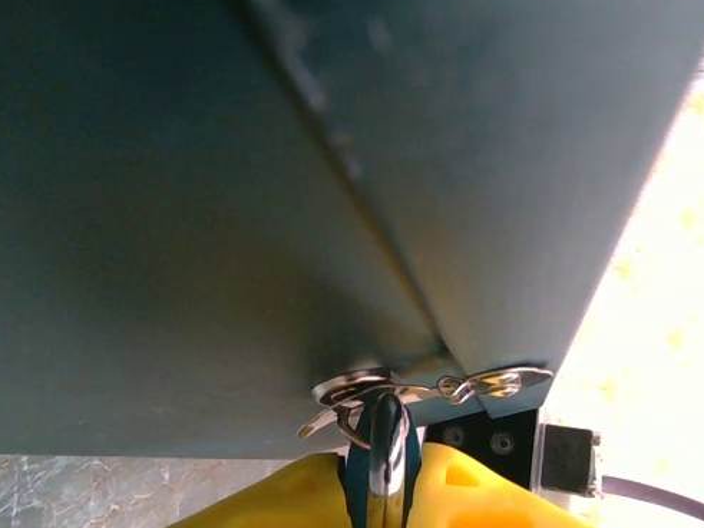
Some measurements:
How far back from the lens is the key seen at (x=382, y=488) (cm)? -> 7.2 cm.
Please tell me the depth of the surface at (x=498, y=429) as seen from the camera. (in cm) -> Depth: 20.2 cm.
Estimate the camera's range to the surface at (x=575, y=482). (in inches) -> Around 7.6 in.
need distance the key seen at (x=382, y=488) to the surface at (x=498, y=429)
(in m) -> Straight line: 0.143 m.
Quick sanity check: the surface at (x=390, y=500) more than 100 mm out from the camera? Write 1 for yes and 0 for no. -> 0
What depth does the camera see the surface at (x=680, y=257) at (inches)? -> 25.2 in from the camera.
